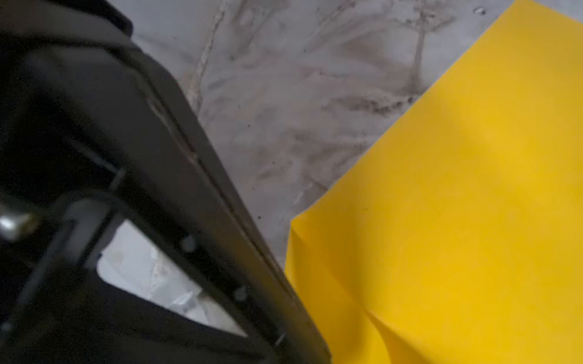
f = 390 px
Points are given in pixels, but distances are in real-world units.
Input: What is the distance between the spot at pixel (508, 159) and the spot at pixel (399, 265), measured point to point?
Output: The distance is about 0.04m.
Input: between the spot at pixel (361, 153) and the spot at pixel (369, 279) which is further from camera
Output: The spot at pixel (361, 153) sits farther back.
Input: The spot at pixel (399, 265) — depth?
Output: About 0.11m from the camera.
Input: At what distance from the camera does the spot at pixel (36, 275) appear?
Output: Close to 0.08m.
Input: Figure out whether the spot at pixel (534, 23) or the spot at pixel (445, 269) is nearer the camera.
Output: The spot at pixel (445, 269) is closer to the camera.
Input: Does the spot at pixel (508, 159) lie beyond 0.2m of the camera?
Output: No.
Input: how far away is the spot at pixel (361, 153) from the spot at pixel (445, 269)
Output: They're about 0.05m apart.
